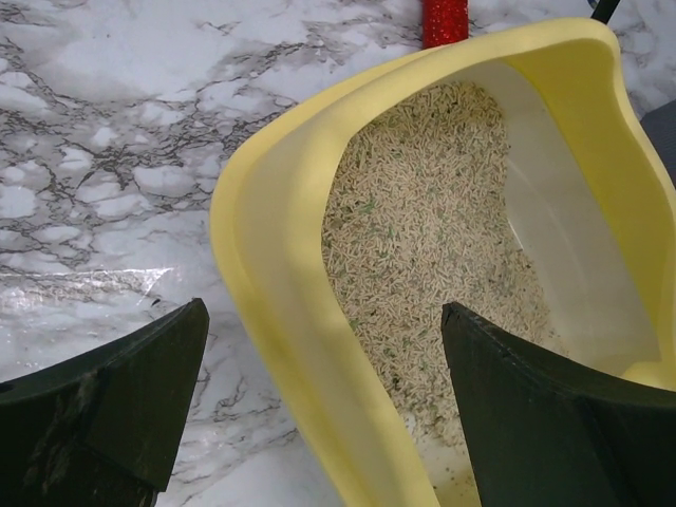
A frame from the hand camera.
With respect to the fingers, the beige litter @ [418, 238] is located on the right.
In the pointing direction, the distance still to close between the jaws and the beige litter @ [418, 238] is fourteen centimetres.
